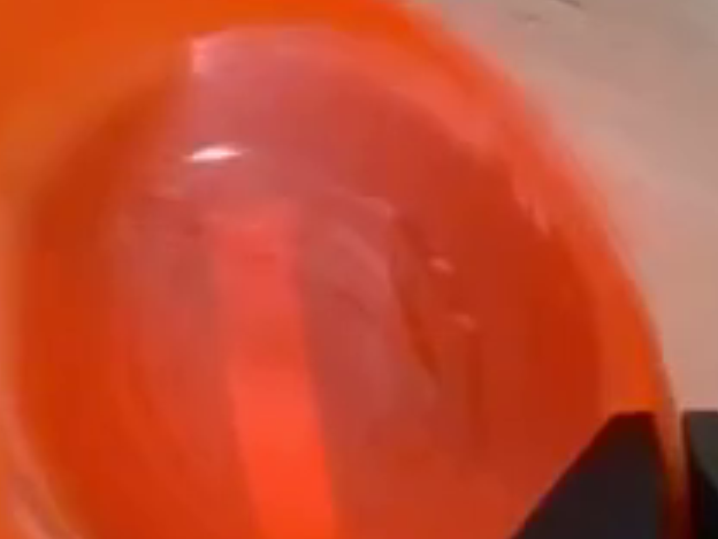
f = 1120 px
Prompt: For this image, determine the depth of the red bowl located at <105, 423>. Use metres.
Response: 0.147 metres, roughly.

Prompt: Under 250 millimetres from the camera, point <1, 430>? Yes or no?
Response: yes

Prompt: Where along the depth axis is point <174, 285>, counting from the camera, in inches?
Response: 5.6 inches from the camera.

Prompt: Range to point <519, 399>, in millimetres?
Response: Looks like 131 millimetres.

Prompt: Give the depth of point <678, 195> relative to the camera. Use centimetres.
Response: Estimated at 13.3 centimetres.

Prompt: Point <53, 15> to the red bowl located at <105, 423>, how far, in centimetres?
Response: Close to 4.9 centimetres.

